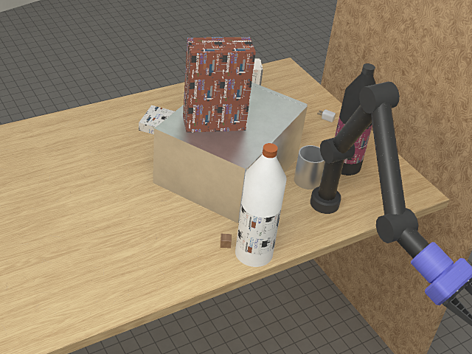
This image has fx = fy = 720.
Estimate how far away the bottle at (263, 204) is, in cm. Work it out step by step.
Physical size ≈ 8.4 cm
Endpoints: (242, 202), (281, 207)
Size in pixels = √((281 - 242)² + (207 - 202)²) = 39 px
Depth = focal length · physical size / size in pixels = 720 · 8.4 / 39 = 155.1 cm
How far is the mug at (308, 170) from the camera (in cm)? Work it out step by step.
Physical size ≈ 11.1 cm
Endpoints: (305, 188), (314, 146)
Size in pixels = √((314 - 305)² + (188 - 146)²) = 43 px
Depth = focal length · physical size / size in pixels = 720 · 11.1 / 43 = 185.9 cm
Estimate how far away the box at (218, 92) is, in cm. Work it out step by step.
Physical size ≈ 22.6 cm
Endpoints: (216, 131), (221, 38)
Size in pixels = √((221 - 216)² + (131 - 38)²) = 93 px
Depth = focal length · physical size / size in pixels = 720 · 22.6 / 93 = 175.0 cm
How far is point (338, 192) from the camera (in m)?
1.809
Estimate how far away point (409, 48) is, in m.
2.099
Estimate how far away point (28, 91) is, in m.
3.616
